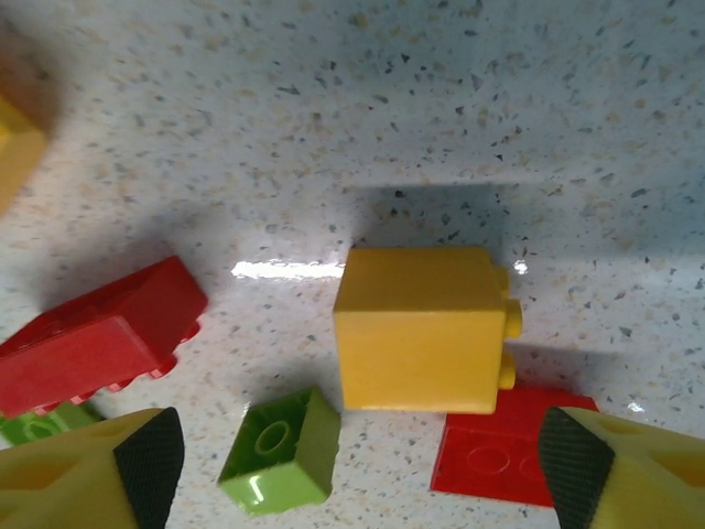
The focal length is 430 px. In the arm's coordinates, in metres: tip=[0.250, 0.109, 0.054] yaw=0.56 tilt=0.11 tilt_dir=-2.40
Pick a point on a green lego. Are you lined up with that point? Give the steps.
Green lego: pixel (44, 424)
Going straight down, the gripper lands at: (366, 380)
Error right in the picture ≈ -0.123 m
Error up in the picture ≈ -0.051 m
Picture right, in the arm's axes = (cos(yaw), sin(yaw)) = (cos(0.56), sin(0.56)) = (0.847, 0.531)
Picture up, in the arm's axes = (-sin(yaw), cos(yaw)) = (-0.531, 0.847)
Move = error right × picture right + error up × picture up = -0.123 × (0.847, 0.531) + (-0.051) × (-0.531, 0.847) = (-0.077, -0.109) m
Goal = tip + move = (0.250, 0.109) + (-0.077, -0.109) = (0.173, 0.000) m
Length of the move = √((-0.077)² + (-0.109)²) = 0.133 m
Lined up (within 0.02 m)? 0.133 ≥ 0.02, so no
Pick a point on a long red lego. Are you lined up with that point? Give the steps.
Long red lego: pixel (99, 336)
Going straight down, the gripper lands at: (366, 380)
Error right in the picture ≈ -0.069 m
Error up in the picture ≈ 0.009 m
Picture right, in the arm's axes = (cos(yaw), sin(yaw)) = (cos(0.56), sin(0.56)) = (0.847, 0.531)
Picture up, in the arm's axes = (-sin(yaw), cos(yaw)) = (-0.531, 0.847)
Move = error right × picture right + error up × picture up = -0.069 × (0.847, 0.531) + 0.009 × (-0.531, 0.847) = (-0.063, -0.029) m
Goal = tip + move = (0.250, 0.109) + (-0.063, -0.029) = (0.187, 0.080) m
Length of the move = √((-0.063)² + (-0.029)²) = 0.069 m
Lined up (within 0.02 m)? 0.069 ≥ 0.02, so no
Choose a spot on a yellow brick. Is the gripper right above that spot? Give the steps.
Yellow brick: pixel (419, 328)
Going straight down, the gripper lands at: (366, 380)
Error right in the picture ≈ 0.012 m
Error up in the picture ≈ 0.017 m
Picture right, in the arm's axes = (cos(yaw), sin(yaw)) = (cos(0.56), sin(0.56)) = (0.847, 0.531)
Picture up, in the arm's axes = (-sin(yaw), cos(yaw)) = (-0.531, 0.847)
Move = error right × picture right + error up × picture up = 0.012 × (0.847, 0.531) + 0.017 × (-0.531, 0.847) = (0.001, 0.021) m
Goal = tip + move = (0.250, 0.109) + (0.001, 0.021) = (0.251, 0.130) m
Length of the move = √(0.001² + 0.021²) = 0.021 m
Lined up (within 0.02 m)? 0.021 ≥ 0.02, so no
